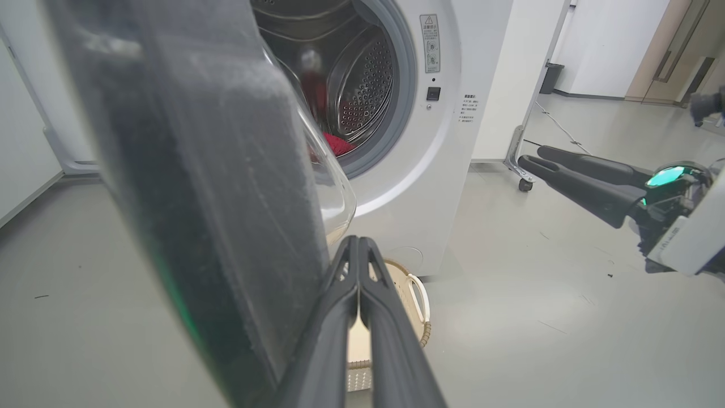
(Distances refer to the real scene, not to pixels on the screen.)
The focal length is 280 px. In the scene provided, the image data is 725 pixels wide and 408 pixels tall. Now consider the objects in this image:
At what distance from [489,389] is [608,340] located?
32.2cm

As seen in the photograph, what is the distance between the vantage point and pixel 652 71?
2.65 meters

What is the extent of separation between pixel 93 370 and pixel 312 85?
2.525ft

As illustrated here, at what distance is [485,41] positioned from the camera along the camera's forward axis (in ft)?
1.28

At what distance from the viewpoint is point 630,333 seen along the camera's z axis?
23.37 inches

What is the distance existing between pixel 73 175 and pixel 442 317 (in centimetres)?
142.1

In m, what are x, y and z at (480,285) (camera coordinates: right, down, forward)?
(0.295, 0.217, 0.693)

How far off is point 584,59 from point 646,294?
2888mm

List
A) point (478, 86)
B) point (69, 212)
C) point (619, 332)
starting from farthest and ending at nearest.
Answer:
point (69, 212)
point (619, 332)
point (478, 86)

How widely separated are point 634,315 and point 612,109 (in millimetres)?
2840

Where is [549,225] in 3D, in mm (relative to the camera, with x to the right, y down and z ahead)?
(633, 88, 927)

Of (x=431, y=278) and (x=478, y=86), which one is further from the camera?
(x=431, y=278)

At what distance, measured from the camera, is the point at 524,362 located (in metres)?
0.53

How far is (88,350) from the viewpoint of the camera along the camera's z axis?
1.646 ft

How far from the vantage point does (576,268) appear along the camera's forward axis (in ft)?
2.50

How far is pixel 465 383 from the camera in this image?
0.50 meters

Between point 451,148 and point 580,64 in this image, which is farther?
point 580,64

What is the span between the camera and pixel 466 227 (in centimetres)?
88.9

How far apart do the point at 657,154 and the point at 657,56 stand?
1.84 meters

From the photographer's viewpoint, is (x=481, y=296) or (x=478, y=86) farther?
(x=481, y=296)

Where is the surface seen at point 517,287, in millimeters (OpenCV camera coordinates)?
(394, 224, 696)

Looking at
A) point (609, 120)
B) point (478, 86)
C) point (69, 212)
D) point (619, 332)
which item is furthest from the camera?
point (609, 120)

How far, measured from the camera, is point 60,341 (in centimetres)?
50.9
